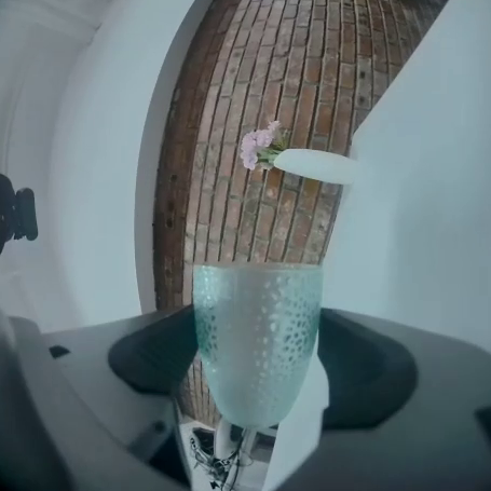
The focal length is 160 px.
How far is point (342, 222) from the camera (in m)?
0.392
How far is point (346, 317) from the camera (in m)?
0.070
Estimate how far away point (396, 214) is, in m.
0.165
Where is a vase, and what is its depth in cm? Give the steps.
Location: (312, 163)
Opposite edges: (312, 178), (318, 150)
Span in the image = √((318 − 312)² + (178 − 150)²) = 29 px
Real span ≈ 6.8 cm
Depth = focal length × real span / span in the image = 160 × 6.8 / 29 = 37.5 cm
